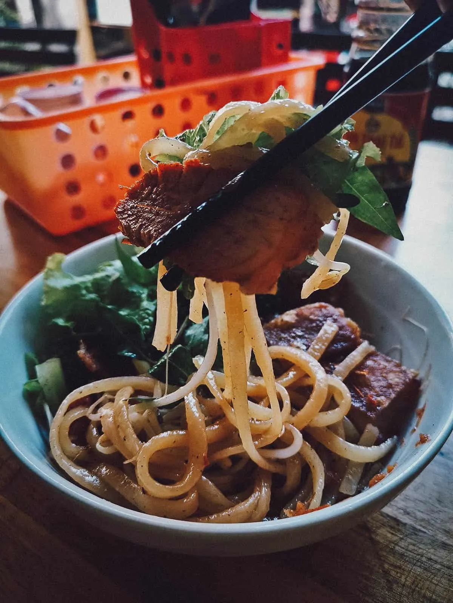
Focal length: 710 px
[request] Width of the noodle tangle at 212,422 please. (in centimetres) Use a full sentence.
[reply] The true width of the noodle tangle at 212,422 is 10.9 centimetres.
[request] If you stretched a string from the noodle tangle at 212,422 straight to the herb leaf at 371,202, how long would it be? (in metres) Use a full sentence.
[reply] The estimated distance from the herb leaf at 371,202 to the noodle tangle at 212,422 is 0.104 metres.
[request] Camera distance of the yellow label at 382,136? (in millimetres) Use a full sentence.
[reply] The yellow label at 382,136 has a depth from the camera of 400 millimetres.
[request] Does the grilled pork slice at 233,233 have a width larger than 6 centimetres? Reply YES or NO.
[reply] NO
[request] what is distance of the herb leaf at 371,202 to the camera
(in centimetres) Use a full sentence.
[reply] The herb leaf at 371,202 is at a depth of 22.0 centimetres.
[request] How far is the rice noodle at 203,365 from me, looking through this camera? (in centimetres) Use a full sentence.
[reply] The distance from the camera to the rice noodle at 203,365 is 24.5 centimetres.
